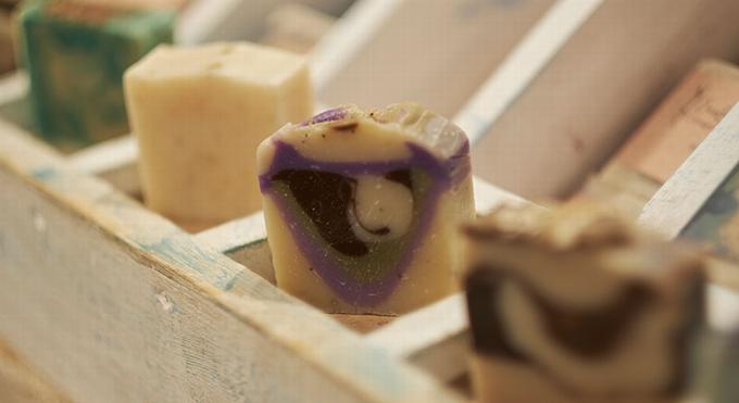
Q: I'm about to grab the blurred background soap at (x=210, y=125). How wide is it?
A: 0.131 m B: 0.072 m
A: B
